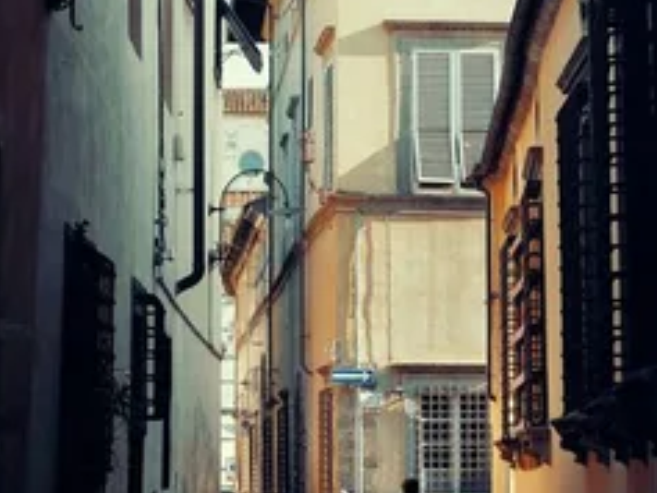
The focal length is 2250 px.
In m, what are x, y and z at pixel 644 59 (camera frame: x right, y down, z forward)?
(1.73, -1.03, 12.30)

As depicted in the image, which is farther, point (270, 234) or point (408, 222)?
point (270, 234)

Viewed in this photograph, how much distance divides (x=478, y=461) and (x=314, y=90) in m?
6.96

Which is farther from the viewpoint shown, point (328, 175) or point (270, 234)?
point (270, 234)

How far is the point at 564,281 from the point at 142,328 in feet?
12.6

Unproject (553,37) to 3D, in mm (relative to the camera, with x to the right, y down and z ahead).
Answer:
(1996, -1861, 19928)

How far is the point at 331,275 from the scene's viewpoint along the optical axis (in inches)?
1351

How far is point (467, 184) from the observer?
2938 cm

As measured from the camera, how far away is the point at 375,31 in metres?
33.2

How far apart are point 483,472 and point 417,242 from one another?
359 cm

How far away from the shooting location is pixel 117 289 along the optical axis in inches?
580

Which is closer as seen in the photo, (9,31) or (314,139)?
(9,31)

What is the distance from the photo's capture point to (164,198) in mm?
18259

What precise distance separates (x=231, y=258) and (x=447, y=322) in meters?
22.1

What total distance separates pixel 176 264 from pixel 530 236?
3.58m

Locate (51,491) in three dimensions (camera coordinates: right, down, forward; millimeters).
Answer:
(-1405, 1243, 11414)

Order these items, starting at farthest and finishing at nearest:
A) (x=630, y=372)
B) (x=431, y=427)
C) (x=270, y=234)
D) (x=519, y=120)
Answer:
(x=270, y=234), (x=431, y=427), (x=519, y=120), (x=630, y=372)

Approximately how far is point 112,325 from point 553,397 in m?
8.13

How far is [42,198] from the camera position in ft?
36.0

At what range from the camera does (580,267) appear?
16.3m

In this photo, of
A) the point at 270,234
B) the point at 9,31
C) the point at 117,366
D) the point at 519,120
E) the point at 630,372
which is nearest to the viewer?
the point at 9,31

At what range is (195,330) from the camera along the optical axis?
71.0 ft

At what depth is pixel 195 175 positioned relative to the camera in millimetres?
20255
